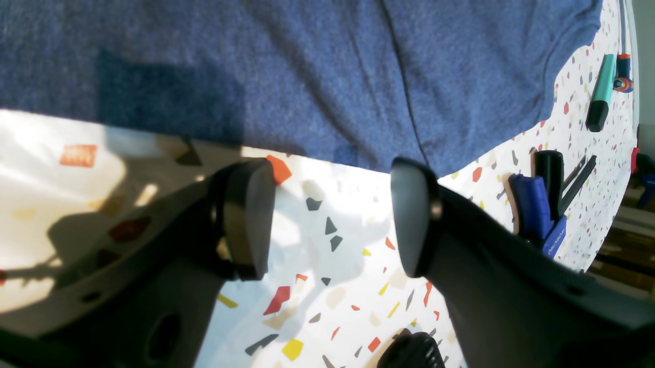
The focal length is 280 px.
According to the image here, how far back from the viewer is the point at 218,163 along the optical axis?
10.8 cm

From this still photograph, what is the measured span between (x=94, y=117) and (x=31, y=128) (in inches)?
0.58

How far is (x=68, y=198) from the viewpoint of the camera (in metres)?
0.09

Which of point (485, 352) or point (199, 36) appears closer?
point (485, 352)

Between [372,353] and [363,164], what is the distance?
13.6 cm

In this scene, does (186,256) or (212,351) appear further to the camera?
(212,351)

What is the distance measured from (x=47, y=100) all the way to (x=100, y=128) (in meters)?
0.01

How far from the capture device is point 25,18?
73mm

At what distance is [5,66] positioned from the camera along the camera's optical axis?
0.238ft

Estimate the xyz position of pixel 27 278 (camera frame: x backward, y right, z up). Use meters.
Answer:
(-0.084, -0.093, -0.029)

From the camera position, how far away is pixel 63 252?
0.289 ft

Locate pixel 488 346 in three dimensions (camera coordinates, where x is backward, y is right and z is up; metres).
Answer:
(-0.066, 0.038, -0.039)

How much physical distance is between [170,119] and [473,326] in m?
0.11

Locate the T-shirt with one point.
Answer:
[306, 76]

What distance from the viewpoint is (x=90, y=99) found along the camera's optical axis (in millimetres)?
84

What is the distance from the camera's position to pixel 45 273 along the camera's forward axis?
0.09 m

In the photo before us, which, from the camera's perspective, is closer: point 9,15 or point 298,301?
point 9,15

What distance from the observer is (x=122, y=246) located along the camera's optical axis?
96 millimetres
